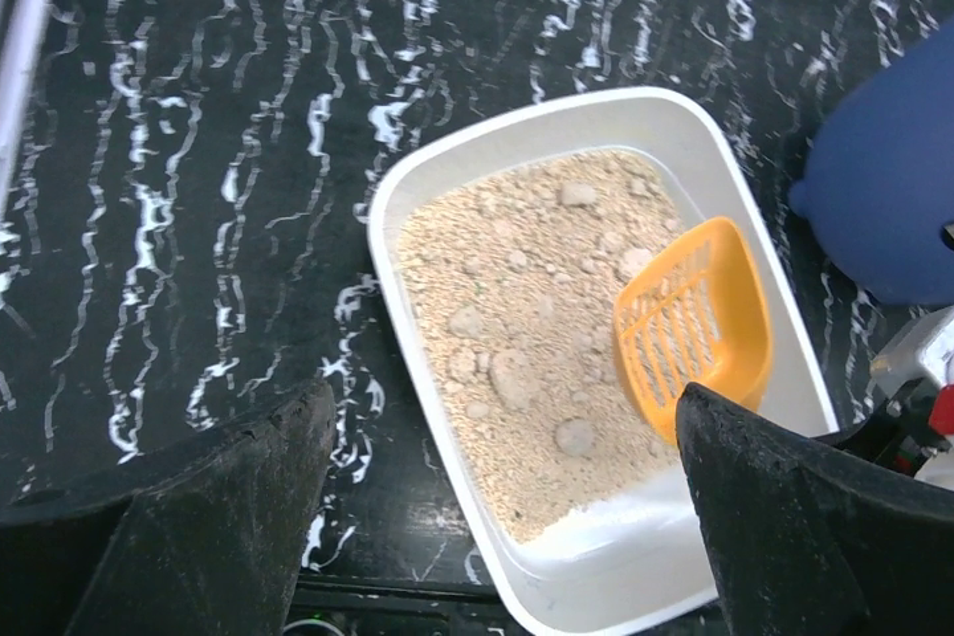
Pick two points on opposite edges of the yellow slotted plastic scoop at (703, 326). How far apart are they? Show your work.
Physical size ≈ 9.7 cm
Edges: (615, 364), (765, 301)
Size in the image = √((765 - 615)² + (364 - 301)²) = 163 px
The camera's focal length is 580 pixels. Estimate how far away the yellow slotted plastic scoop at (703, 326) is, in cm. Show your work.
Distance = focal length × physical size / size in the image = 580 × 9.7 / 163 = 34.5 cm
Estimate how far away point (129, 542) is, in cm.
6.9
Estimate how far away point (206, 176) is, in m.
0.433
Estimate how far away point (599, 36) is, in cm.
50.4
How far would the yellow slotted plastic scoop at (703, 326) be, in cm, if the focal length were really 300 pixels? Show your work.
Distance = focal length × physical size / size in the image = 300 × 9.7 / 163 = 17.9 cm
